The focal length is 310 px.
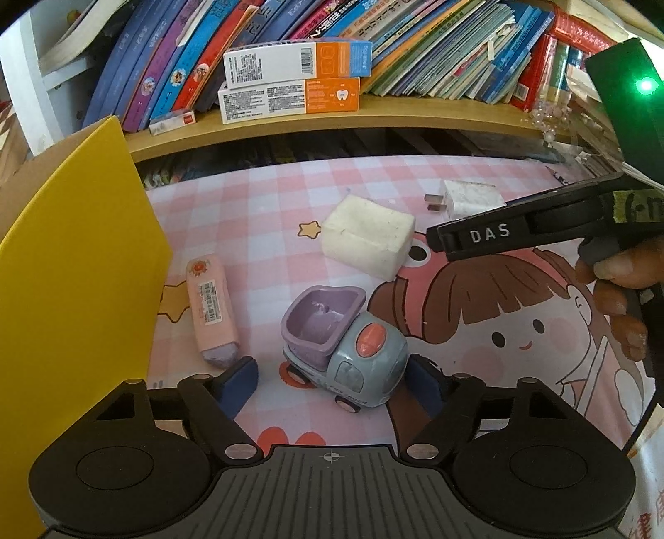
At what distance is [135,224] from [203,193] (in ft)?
0.393

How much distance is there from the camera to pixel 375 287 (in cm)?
19.8

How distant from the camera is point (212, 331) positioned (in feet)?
0.522

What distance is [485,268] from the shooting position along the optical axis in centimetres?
20.8

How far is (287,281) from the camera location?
201mm

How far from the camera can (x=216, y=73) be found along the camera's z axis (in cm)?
26.8

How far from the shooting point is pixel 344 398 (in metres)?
0.142

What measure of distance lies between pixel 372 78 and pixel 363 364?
1.127ft

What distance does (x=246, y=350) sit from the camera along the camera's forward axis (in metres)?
0.169

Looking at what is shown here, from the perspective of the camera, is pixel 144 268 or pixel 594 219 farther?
pixel 144 268

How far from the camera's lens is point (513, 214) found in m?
0.112

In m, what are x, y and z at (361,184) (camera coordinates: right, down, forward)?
(0.026, -0.093, 0.272)

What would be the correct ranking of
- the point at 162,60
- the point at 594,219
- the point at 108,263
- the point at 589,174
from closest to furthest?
the point at 594,219
the point at 108,263
the point at 162,60
the point at 589,174

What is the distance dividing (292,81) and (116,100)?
0.228 m

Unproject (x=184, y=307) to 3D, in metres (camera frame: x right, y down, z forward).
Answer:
(-0.098, 0.014, 0.188)

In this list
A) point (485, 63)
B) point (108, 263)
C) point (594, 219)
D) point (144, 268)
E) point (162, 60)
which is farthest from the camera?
point (485, 63)

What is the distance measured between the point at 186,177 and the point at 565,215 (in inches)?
15.50

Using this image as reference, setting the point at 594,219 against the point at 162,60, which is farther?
the point at 162,60

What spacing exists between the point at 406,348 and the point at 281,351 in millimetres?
71

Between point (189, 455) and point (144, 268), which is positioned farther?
point (144, 268)

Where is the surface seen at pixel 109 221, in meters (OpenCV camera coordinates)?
(-0.118, -0.034, 0.130)

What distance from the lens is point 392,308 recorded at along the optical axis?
0.616ft
